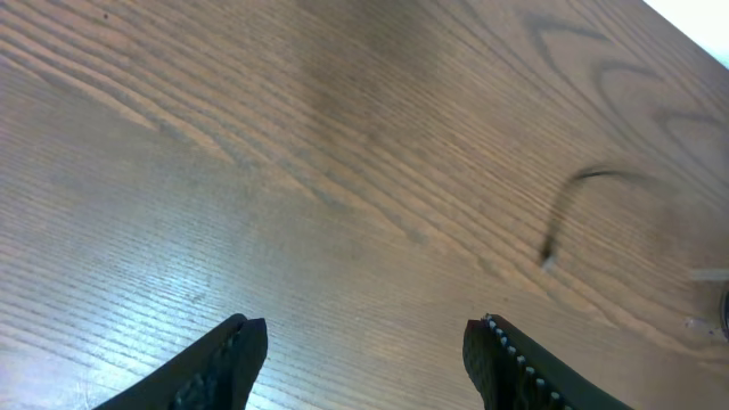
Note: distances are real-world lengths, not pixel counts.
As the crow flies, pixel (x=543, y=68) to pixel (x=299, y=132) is 260 millimeters.
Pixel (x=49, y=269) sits 262 millimeters from the camera.
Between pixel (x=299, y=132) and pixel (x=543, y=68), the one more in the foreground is pixel (x=299, y=132).
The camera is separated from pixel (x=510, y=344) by 78 millimeters.
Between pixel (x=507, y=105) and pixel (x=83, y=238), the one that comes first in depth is pixel (x=83, y=238).
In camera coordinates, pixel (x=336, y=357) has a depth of 326 millimeters.
